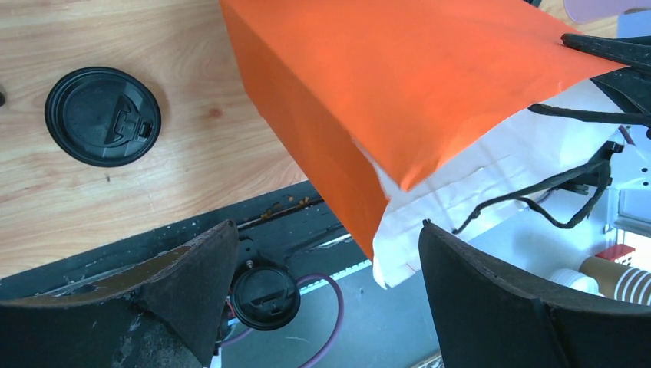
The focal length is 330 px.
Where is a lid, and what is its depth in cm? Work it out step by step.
Pixel: (102, 111)
Edges: (80, 160), (124, 73)
Apparent size = √((124 − 80)² + (160 − 73)²) = 97 px
Real size ≈ 9.2 cm
Distance = focal length × real size / apparent size = 330 × 9.2 / 97 = 31.3 cm
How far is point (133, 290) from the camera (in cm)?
7.1
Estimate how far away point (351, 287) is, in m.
0.528
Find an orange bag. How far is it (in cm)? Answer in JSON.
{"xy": [385, 80], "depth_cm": 16.8}
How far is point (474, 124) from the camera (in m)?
0.139
